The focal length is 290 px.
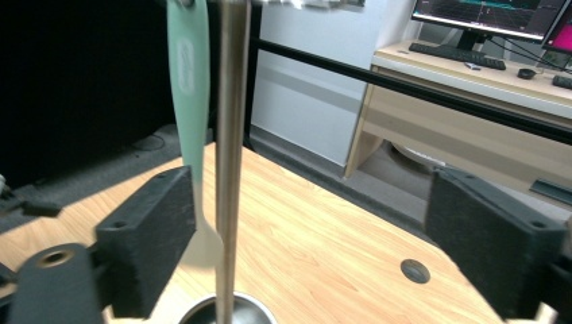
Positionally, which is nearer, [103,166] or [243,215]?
[243,215]

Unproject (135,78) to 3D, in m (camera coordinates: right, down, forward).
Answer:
(-0.780, -0.431, 1.519)

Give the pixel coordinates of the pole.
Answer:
(230, 155)

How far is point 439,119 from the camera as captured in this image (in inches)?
53.19

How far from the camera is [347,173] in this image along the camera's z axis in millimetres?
1763

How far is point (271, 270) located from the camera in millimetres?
470

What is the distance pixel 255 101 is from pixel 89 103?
0.936 meters

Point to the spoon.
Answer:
(188, 101)

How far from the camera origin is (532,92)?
3.621 ft

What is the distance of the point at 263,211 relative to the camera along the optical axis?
0.581 metres

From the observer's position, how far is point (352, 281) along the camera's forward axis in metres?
0.469

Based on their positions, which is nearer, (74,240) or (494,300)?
(494,300)

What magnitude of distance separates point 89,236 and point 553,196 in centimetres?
159.0

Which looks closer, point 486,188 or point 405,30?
point 486,188

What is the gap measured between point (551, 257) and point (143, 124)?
1869 millimetres

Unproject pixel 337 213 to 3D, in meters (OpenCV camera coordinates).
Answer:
(0.108, 0.107, 0.602)

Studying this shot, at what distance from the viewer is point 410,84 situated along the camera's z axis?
40.08 inches

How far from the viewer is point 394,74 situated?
1.365 metres

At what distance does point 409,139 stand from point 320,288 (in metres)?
1.206
